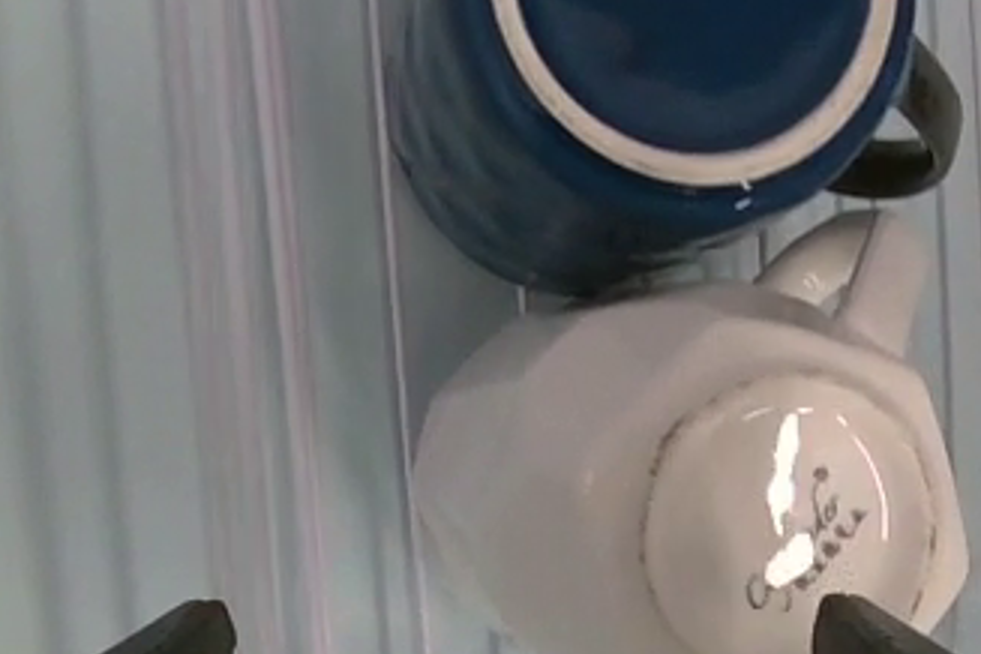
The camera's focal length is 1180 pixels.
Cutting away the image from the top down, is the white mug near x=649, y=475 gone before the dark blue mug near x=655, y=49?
No

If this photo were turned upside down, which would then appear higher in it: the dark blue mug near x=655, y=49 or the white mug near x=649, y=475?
The white mug

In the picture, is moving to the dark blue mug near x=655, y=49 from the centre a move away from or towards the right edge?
Towards

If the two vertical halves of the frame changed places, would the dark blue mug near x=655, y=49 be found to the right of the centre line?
No

